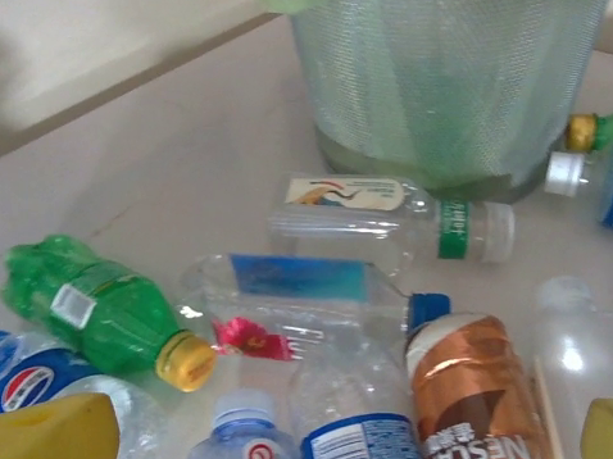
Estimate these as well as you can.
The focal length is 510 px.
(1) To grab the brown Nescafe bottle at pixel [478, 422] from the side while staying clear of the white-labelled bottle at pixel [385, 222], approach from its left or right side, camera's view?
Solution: Right
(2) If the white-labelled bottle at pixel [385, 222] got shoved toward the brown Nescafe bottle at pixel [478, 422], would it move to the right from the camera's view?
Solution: Yes
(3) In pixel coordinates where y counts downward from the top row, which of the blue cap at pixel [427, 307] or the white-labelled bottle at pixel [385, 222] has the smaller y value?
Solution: The white-labelled bottle
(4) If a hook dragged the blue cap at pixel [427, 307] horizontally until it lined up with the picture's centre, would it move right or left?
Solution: Left
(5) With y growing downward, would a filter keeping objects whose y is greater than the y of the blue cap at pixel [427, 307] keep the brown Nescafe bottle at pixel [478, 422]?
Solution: Yes
